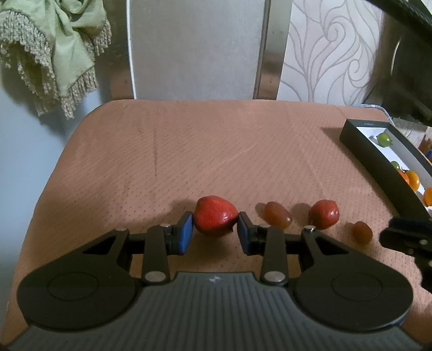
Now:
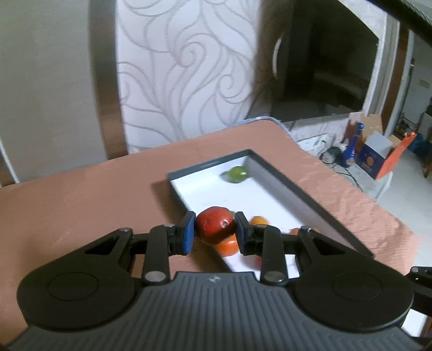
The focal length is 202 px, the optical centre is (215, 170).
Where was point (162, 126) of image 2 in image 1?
[300, 87]
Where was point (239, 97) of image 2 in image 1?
[360, 83]
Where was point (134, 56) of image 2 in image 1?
[293, 16]
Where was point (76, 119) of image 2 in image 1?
[236, 51]
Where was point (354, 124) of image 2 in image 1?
[427, 140]
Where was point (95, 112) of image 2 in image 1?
[258, 50]
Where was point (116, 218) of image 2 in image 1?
[302, 147]
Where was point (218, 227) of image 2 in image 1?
moved
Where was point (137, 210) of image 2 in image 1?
[319, 145]
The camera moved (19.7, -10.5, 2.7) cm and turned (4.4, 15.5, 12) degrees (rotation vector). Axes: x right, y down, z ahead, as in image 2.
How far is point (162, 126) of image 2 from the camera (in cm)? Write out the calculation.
Same point in image 1: (300, 87)
Lens distortion: too large to triangulate
Depth by eye: about 54.5 cm
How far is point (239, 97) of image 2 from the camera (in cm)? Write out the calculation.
Same point in image 1: (360, 83)
Lens distortion: too large to triangulate
Depth by eye: about 62.2 cm
